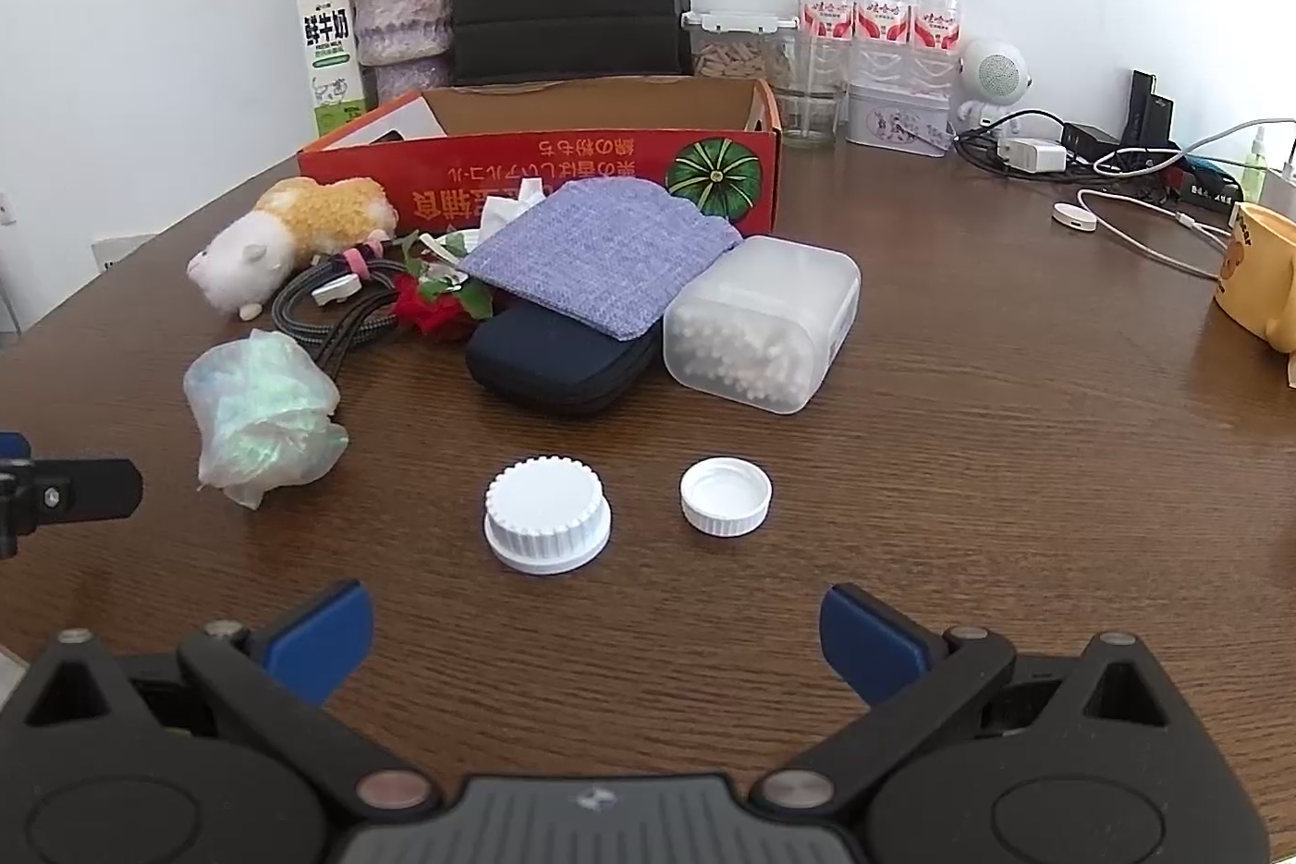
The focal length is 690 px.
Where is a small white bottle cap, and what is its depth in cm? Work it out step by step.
Pixel: (723, 493)
Edges: (681, 497), (770, 497)
Apparent size = 770 - 681 = 89 px
Real size ~ 3.0 cm
Depth = focal length * real size / apparent size = 690 * 3.0 / 89 = 23.3 cm
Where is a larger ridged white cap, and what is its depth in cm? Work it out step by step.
Pixel: (548, 518)
Edges: (485, 515), (610, 515)
Apparent size = 610 - 485 = 125 px
Real size ~ 4.0 cm
Depth = focal length * real size / apparent size = 690 * 4.0 / 125 = 22.1 cm
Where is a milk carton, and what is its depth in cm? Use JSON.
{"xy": [332, 64], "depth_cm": 73.7}
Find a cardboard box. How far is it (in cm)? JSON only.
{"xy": [446, 148], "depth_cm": 41.0}
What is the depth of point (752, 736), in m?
0.165
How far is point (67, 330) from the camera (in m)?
0.412
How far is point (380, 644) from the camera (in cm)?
19.5
